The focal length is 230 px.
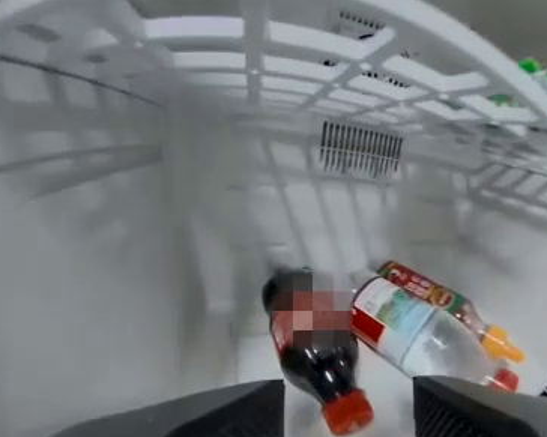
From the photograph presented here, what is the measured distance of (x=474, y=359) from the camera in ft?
0.32

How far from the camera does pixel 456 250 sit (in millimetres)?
255

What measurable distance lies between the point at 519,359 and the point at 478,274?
132 millimetres

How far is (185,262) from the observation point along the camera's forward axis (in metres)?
0.22

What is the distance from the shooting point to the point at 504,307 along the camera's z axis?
16.5cm

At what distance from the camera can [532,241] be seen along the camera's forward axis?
14.7 centimetres

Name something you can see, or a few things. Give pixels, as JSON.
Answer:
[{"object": "fridge", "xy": [42, 268]}, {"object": "wire shelf", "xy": [268, 42]}, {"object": "cola bottle", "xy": [323, 379]}]

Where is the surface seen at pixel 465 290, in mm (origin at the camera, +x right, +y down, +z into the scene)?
(259, 90, 227)

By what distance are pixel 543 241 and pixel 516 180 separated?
82 mm

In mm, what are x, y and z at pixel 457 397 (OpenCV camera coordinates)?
(51, 51, 38)

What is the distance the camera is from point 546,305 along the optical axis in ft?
0.38

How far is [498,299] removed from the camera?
176 mm

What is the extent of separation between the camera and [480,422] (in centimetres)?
2.5
